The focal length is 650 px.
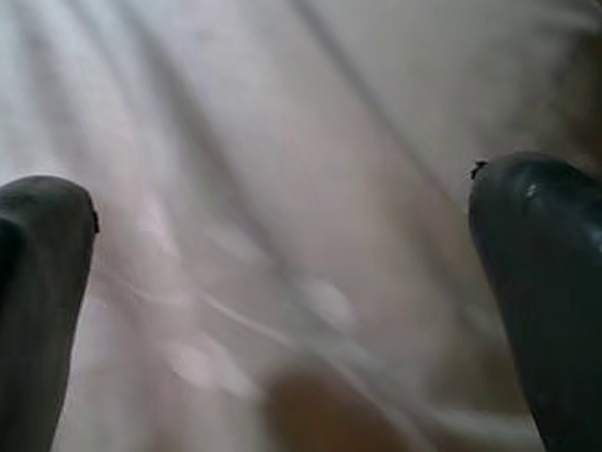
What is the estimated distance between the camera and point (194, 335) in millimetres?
142

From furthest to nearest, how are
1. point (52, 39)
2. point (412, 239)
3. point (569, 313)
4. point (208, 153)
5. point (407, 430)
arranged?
point (52, 39)
point (208, 153)
point (412, 239)
point (407, 430)
point (569, 313)

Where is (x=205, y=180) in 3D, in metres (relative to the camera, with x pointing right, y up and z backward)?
(-0.028, 0.013, -0.187)

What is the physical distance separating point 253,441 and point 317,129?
10.5 centimetres

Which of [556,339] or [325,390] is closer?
[556,339]

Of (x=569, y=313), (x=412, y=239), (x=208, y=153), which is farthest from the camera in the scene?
(x=208, y=153)

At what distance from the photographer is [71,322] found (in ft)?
0.289

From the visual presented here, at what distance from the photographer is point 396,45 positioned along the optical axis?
0.731 ft

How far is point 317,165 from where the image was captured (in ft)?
0.613

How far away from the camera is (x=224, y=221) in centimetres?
17.2

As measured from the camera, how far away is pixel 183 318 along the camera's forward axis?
147 millimetres

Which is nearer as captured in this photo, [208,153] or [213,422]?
[213,422]

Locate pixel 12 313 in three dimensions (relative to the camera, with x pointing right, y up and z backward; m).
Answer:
(-0.029, -0.009, -0.064)

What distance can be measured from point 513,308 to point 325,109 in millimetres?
129

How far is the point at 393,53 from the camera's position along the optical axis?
22.0cm

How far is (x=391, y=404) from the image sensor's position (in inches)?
5.00

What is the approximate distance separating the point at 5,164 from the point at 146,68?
60 mm

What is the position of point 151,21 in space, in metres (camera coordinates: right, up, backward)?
(-0.059, 0.079, -0.256)

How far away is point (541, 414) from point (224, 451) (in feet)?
0.215

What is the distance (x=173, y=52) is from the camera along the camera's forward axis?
0.239m

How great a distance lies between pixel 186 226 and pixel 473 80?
0.103 meters

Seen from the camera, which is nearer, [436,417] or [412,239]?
[436,417]

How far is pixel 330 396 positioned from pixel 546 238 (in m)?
0.066
